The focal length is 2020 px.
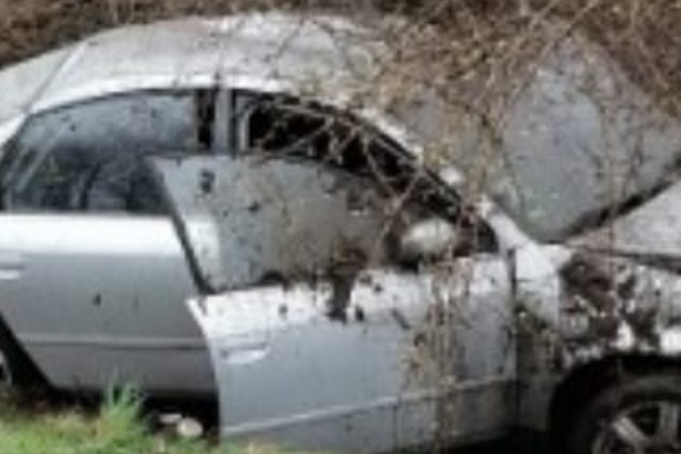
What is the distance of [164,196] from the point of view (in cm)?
753

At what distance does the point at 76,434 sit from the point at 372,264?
1233 millimetres

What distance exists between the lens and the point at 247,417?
700 cm

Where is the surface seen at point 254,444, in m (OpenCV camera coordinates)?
(-0.30, 0.75, 6.91)

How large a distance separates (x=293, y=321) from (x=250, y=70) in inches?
41.8

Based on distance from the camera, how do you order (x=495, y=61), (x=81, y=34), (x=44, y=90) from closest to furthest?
(x=495, y=61)
(x=44, y=90)
(x=81, y=34)

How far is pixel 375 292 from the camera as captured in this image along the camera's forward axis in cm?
695

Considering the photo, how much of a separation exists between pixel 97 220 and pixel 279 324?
43.4 inches

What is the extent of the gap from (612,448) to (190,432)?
1558 millimetres

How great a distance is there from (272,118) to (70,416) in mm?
1333

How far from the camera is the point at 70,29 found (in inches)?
416

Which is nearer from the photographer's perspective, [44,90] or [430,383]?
[430,383]

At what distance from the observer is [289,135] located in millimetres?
7319

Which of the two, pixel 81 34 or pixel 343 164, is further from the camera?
pixel 81 34

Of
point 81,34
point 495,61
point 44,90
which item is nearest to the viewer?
point 495,61

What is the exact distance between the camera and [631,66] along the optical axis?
6.98 m

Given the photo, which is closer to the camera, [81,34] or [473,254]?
[473,254]

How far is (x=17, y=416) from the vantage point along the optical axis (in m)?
7.82

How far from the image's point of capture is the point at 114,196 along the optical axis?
774cm

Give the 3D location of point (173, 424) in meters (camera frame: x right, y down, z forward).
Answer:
(-0.63, 0.74, 7.56)

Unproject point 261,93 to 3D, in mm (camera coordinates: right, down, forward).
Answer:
(-292, -490, 7422)

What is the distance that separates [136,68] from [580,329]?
215cm

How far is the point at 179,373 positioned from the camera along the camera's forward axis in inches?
302
